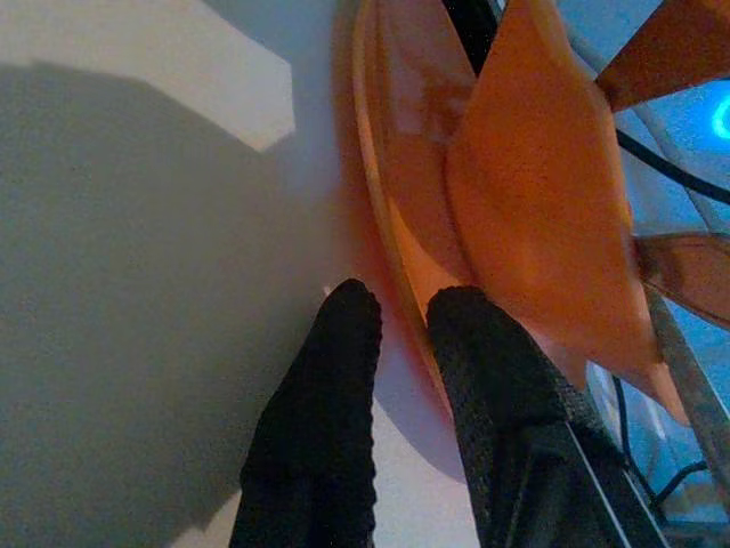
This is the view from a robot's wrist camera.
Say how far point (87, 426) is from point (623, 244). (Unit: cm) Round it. Roughly 11 centimeters.
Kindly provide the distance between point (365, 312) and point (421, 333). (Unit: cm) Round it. Roughly 2 centimeters.
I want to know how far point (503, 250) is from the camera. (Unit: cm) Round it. Roughly 14 centimeters.
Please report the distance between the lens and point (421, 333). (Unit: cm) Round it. Roughly 10 centimeters.
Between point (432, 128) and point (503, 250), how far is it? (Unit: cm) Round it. Roughly 6 centimeters.
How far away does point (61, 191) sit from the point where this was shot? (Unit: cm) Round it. Roughly 7 centimeters.
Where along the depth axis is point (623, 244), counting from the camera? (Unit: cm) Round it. Roughly 10 centimeters.
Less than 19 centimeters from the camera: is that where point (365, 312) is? Yes.
